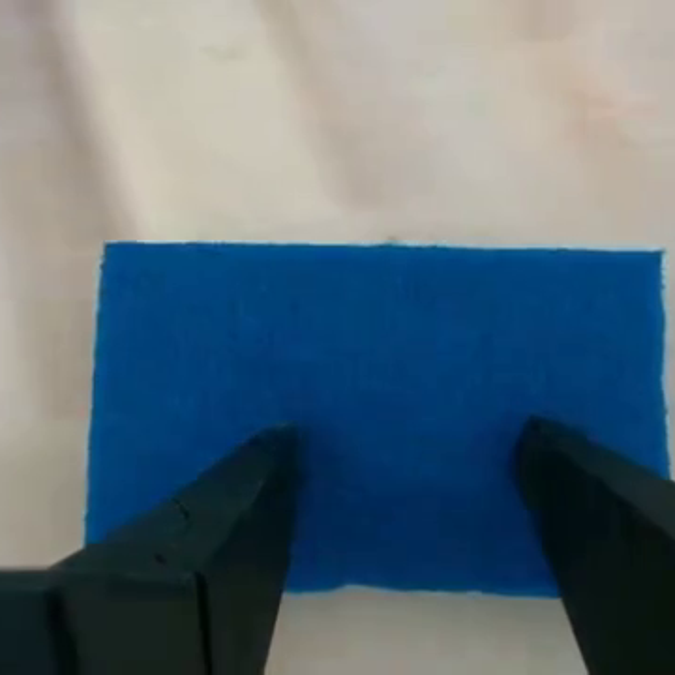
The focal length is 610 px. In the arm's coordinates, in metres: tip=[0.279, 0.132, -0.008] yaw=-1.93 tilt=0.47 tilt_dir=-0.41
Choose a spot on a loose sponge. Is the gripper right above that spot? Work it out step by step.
Loose sponge: pixel (385, 357)
Where the gripper would land: (407, 442)
Gap right in the picture ≈ -0.005 m
Gap up in the picture ≈ 0.015 m
Picture right, in the arm's axes = (cos(yaw), sin(yaw)) = (cos(-1.93), sin(-1.93)) = (-0.352, -0.936)
Picture up, in the arm's axes = (-sin(yaw), cos(yaw)) = (0.936, -0.352)
Move = gap right * picture right + gap up * picture up = -0.005 * (-0.352, -0.936) + 0.015 * (0.936, -0.352) = (0.016, -0.001) m
New position = tip + move = (0.279, 0.132) + (0.016, -0.001) = (0.295, 0.131) m
Length of the move = sqrt(0.016^2 + (-0.001)^2) = 0.016 m
Lined up (within 0.02 m)? 0.016 < 0.02, so yes
